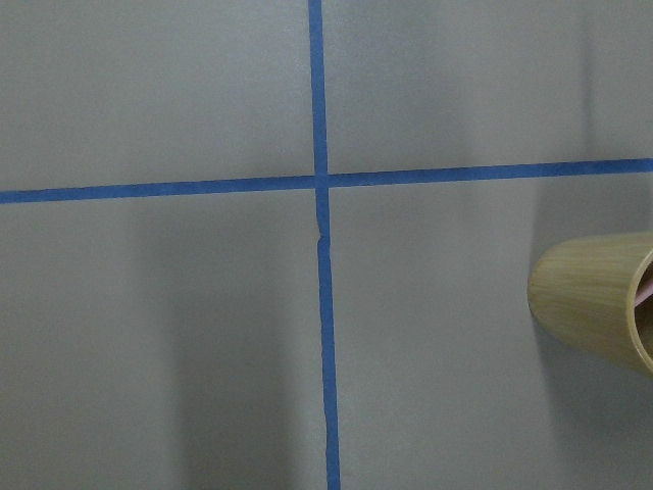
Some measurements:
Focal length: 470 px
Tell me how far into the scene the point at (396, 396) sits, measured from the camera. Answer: 36.3 cm
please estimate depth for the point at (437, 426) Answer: 36.2 cm
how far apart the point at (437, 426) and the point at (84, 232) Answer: 31.4 cm
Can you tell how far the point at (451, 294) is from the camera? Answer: 36.1 cm
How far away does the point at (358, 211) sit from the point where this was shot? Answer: 36.4 cm
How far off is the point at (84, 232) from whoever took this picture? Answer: 37.3 cm
